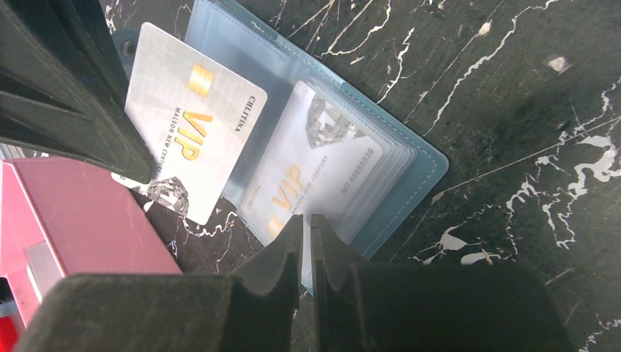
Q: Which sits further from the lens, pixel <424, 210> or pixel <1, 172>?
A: My answer is pixel <1, 172>.
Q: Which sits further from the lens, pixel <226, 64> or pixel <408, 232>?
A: My answer is pixel <226, 64>.
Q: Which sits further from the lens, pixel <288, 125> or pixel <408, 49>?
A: My answer is pixel <288, 125>.
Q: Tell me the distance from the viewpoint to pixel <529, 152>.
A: Depth: 11.2 cm.
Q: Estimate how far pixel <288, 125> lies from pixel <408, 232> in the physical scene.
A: About 7.5 cm.
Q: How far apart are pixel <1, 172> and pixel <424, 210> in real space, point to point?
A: It comes to 31.6 cm.
